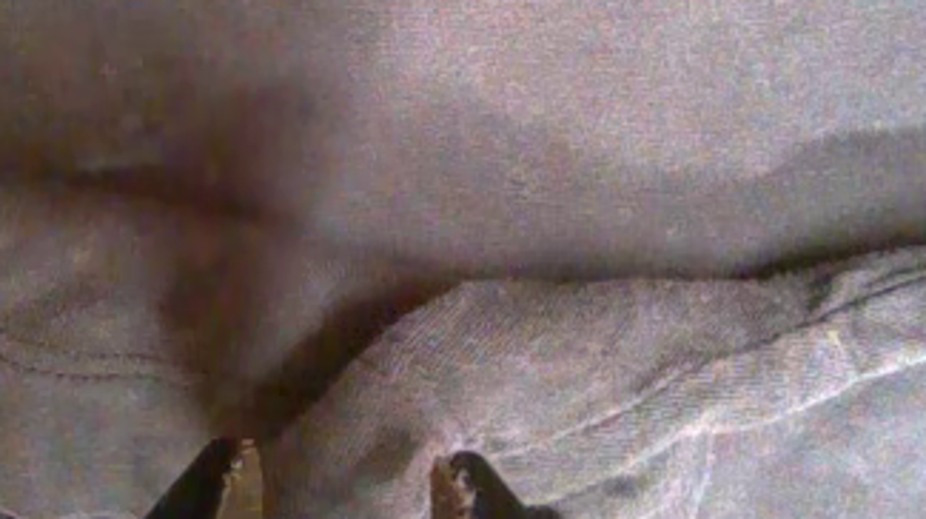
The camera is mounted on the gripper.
Prompt: Give me the side offset to the fabric located at <377, 55>, measured from the fingertips. Measure in centimeters. Use a full sentence.
Response: The lateral move that lines the hand up with the fabric located at <377, 55> is 0.5 cm to the right.

Prompt: Up or down, and how much, to bring the fingers in line with the fabric located at <377, 55> in the wrist camera picture, in centimeters? Use a full sentence.
Response: According to the wrist camera, the fabric located at <377, 55> sits relative to the claw's center line at 2.4 cm up.

Prompt: would 9 cm of forward travel leave the gripper short of the fabric located at <377, 55>
Response: No.

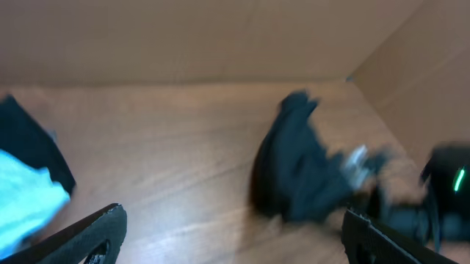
Prompt: Give me the side offset to the cloth located at <34, 197>, measured from the fingertips. Measure in centimeters. Use a full sentence.
Response: The lateral move that lines the hand up with the cloth located at <34, 197> is 24.7 cm to the left.

Prompt: would 6 cm of forward travel leave the gripper short of the cloth located at <34, 197>
Response: Yes.

